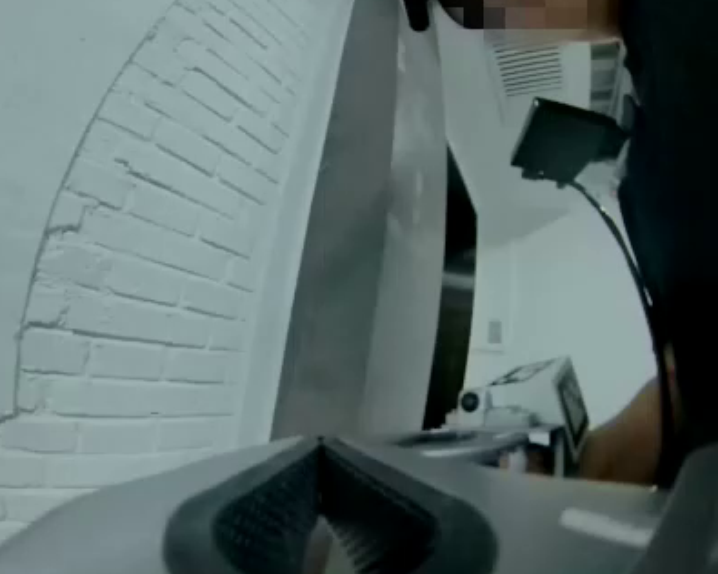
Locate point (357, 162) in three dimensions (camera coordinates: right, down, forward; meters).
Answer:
(0.002, -0.276, 0.588)

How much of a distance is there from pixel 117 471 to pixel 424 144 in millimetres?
979

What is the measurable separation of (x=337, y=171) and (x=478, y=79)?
1.413 m

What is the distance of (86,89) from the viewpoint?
9.01 inches

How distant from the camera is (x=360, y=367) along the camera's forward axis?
464 millimetres

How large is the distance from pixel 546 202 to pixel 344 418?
294.2 centimetres

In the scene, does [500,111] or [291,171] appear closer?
[291,171]

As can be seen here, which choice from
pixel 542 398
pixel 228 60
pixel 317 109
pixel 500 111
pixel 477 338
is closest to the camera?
pixel 542 398

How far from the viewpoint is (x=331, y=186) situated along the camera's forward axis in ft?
2.001

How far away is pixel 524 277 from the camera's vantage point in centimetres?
269.1

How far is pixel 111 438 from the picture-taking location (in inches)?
10.84

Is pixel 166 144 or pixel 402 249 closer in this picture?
pixel 166 144

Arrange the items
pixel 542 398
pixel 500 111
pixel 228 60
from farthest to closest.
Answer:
1. pixel 500 111
2. pixel 228 60
3. pixel 542 398

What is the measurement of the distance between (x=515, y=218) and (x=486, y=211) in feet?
1.073

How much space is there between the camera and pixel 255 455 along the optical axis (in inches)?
3.26

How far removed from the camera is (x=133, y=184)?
31.5cm

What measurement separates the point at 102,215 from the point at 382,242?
45.9 cm

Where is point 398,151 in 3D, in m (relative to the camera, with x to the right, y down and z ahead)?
(0.090, -0.284, 0.559)

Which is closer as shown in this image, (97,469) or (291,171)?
(97,469)

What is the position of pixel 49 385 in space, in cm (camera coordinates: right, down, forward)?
(-40.5, 13.1, 20.9)

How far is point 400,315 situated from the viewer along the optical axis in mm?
575

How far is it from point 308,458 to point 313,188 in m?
0.631

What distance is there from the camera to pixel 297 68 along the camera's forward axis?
600 millimetres
